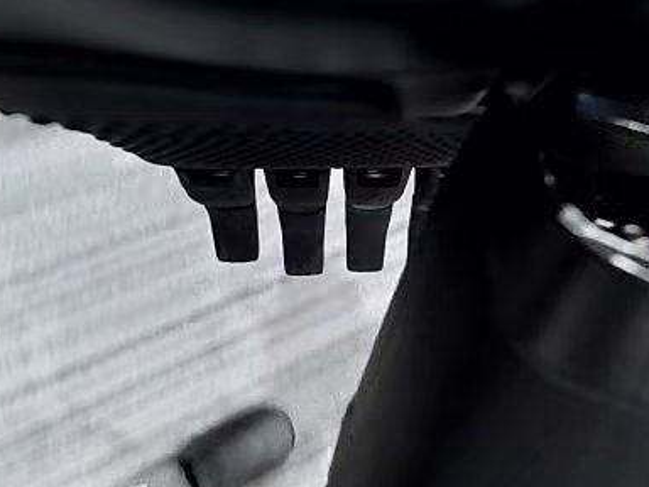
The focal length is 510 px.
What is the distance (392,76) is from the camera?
6.2 cm

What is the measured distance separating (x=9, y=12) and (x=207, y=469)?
54.7 cm

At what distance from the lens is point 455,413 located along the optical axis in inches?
2.62

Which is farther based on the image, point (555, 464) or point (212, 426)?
point (212, 426)

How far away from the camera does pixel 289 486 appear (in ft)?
1.91

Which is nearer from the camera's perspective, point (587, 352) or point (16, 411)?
point (587, 352)

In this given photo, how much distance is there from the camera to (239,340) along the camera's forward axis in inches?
23.99

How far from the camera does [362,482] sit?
0.08m

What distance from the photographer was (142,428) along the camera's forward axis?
1.885 feet

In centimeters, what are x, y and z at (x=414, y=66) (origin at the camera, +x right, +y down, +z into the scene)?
(1.1, -2.1, 6.0)

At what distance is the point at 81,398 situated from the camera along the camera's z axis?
1.880 ft

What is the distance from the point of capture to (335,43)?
57mm

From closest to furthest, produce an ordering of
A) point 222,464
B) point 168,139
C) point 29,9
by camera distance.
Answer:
1. point 29,9
2. point 168,139
3. point 222,464

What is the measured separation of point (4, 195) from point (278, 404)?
15.46 inches

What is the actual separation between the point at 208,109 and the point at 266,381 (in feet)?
1.86

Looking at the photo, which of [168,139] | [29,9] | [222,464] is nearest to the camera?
[29,9]

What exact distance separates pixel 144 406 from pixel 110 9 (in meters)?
0.59

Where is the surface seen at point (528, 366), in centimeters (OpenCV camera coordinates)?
(2.4, 1.4, 6.0)

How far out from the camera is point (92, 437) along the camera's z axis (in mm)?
566

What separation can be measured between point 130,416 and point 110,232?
0.680 ft

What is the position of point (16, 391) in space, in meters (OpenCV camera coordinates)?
(-0.324, 0.155, 0.566)

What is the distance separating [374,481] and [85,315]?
58.0cm

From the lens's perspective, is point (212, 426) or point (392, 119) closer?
point (392, 119)
